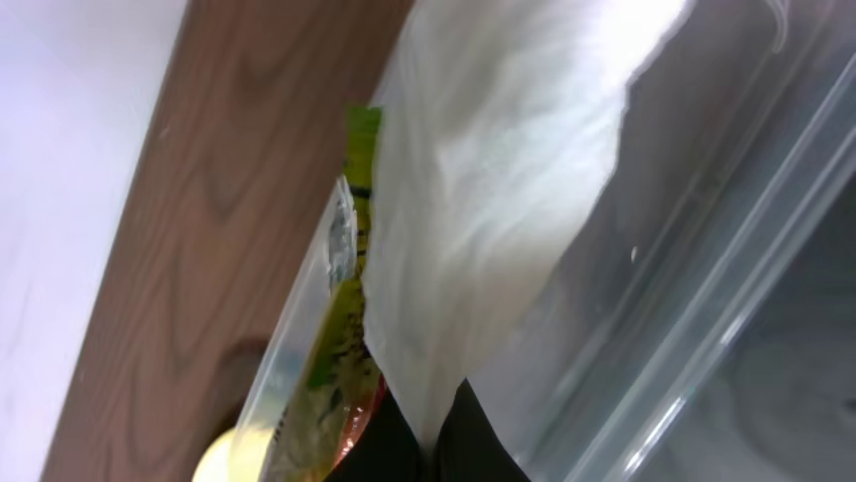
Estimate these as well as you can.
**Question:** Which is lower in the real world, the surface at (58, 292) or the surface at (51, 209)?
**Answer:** The surface at (58, 292).

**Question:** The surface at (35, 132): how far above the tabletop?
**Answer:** About 7.2 centimetres.

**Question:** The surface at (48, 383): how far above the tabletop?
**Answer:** About 1.9 centimetres.

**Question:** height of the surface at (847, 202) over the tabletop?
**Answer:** About 0.0 centimetres.

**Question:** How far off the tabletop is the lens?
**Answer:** About 24.2 centimetres.

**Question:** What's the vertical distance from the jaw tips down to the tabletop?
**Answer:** About 15.6 centimetres.

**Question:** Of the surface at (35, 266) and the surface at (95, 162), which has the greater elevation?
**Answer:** The surface at (35, 266).

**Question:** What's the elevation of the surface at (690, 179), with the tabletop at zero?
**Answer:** About 0.0 centimetres.

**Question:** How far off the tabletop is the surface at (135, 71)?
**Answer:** About 2.3 centimetres.

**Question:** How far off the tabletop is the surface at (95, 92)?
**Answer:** About 4.5 centimetres.

